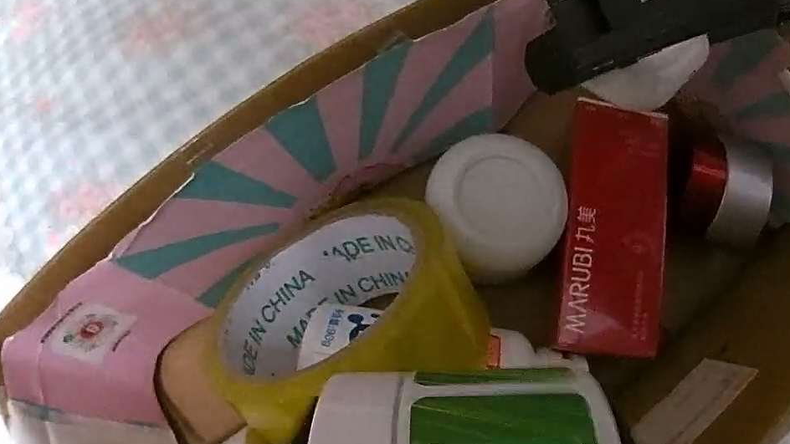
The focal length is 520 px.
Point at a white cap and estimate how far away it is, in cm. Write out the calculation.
Location: (495, 191)
Endpoints: (465, 139), (537, 263)
Size in pixels = sqrt((537 - 465)^2 + (263 - 139)^2) = 143 px
Physical size ≈ 5.4 cm
Depth = focal length * physical size / size in pixels = 520 * 5.4 / 143 = 19.6 cm
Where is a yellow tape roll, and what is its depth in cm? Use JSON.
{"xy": [374, 248], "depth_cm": 16.8}
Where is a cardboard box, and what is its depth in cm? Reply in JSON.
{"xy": [756, 358], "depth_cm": 15.6}
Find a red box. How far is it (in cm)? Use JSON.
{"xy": [621, 150], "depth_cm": 19.5}
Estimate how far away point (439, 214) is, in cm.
18.7
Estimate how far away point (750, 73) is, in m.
0.183
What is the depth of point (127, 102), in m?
0.233
